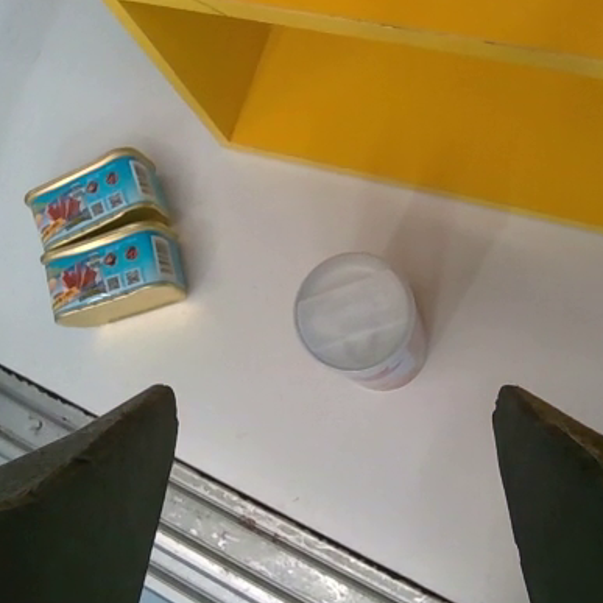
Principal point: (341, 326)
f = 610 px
Output the position of the white-lidded tube relative to the camera: x, y, z in centimetres, axes x right, y up, z backward.
(0.9, 0.0, -32.2)

